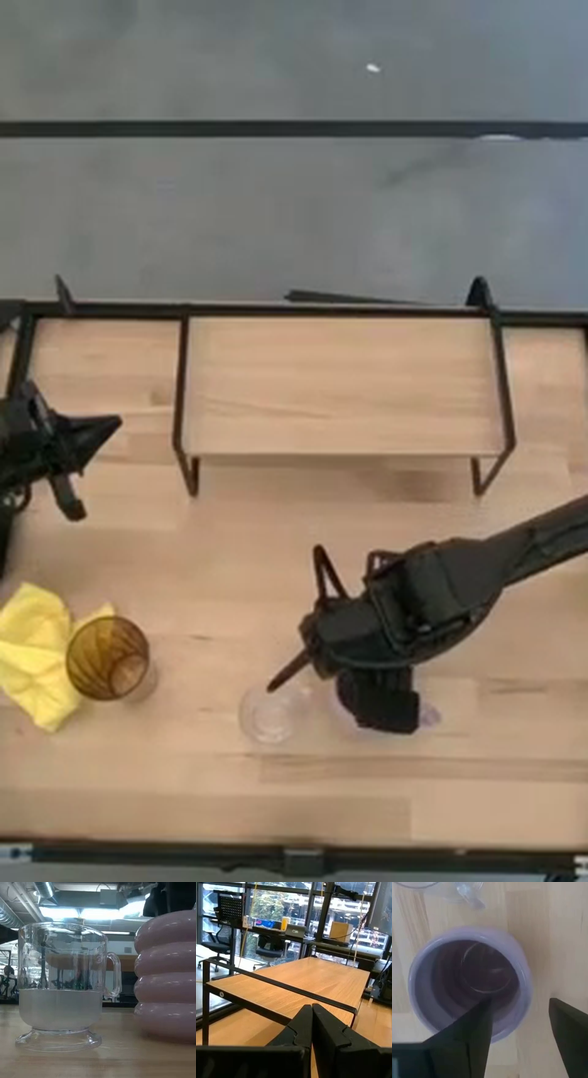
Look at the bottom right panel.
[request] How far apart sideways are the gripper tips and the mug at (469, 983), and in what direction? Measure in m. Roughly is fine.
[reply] Left 0.05 metres
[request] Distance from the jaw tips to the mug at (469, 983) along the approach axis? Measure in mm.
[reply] Around 98 millimetres
